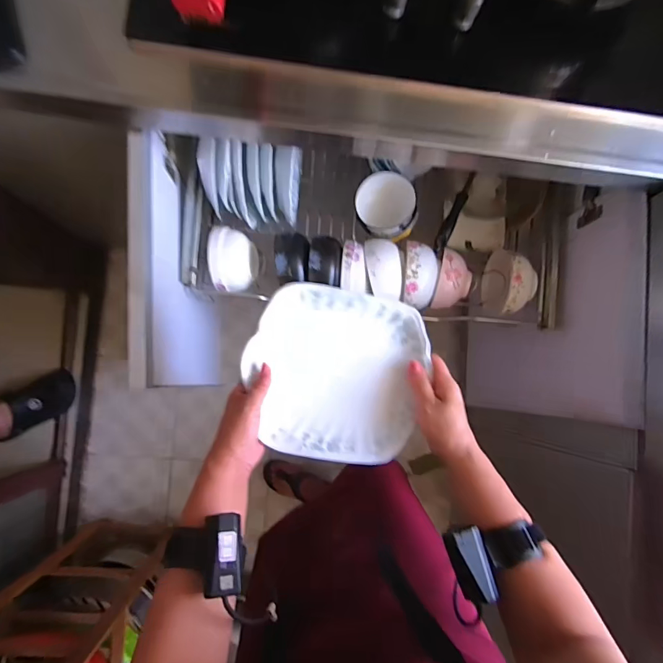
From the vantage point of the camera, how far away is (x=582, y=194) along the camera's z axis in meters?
0.77

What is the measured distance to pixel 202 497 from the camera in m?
0.41

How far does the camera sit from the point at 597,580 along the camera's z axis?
0.65m

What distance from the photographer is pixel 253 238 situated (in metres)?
0.83

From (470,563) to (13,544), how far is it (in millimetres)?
1140

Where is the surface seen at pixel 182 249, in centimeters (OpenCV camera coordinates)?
(-26.8, -14.6, 75.2)

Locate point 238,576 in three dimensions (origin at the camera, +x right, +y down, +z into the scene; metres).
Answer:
(-0.084, 0.220, 0.353)

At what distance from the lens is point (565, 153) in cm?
77.4

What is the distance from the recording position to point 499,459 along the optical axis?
87.9 cm

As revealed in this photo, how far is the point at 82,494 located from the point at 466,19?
142.6 cm

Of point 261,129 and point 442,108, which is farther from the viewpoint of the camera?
point 442,108

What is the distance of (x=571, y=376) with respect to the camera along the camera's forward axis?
2.416 ft

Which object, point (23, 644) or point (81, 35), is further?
point (81, 35)

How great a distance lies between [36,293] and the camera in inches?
53.23

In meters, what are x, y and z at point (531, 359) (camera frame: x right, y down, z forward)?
(0.397, 0.057, 0.823)

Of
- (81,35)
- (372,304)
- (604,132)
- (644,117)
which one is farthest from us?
(81,35)

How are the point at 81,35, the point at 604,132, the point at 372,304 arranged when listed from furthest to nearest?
the point at 81,35
the point at 604,132
the point at 372,304

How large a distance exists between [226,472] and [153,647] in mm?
158

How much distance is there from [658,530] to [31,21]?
1.27 m

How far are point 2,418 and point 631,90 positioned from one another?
1.59 m

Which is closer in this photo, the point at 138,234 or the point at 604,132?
the point at 138,234

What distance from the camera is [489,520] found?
1.364 feet

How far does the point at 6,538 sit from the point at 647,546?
1.31 m
